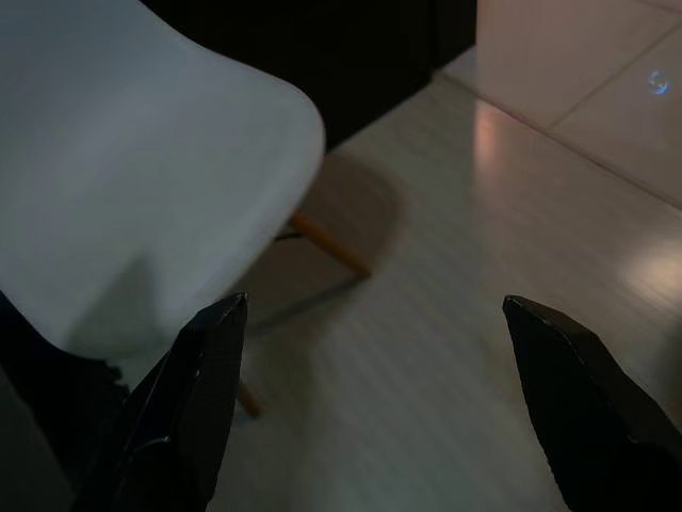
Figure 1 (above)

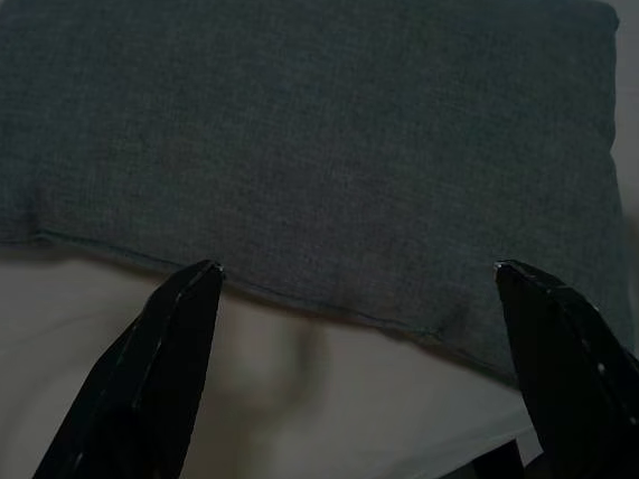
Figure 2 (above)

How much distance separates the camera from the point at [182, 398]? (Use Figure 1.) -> approx. 7.2 centimeters
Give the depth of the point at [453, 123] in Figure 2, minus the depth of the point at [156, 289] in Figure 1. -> -26.6 centimeters
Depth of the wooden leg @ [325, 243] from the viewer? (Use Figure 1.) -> approx. 77.6 centimeters
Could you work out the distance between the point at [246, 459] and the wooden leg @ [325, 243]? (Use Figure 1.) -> approx. 42.3 centimeters
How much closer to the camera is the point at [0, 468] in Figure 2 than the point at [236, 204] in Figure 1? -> 27.6 centimeters
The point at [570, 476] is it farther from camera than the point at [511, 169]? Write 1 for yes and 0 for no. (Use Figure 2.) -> 0
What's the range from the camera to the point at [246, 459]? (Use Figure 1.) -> approx. 79.4 centimeters
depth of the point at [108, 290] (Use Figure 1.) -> approx. 49.5 centimeters
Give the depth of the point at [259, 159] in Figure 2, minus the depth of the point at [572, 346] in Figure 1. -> 11.3 centimeters
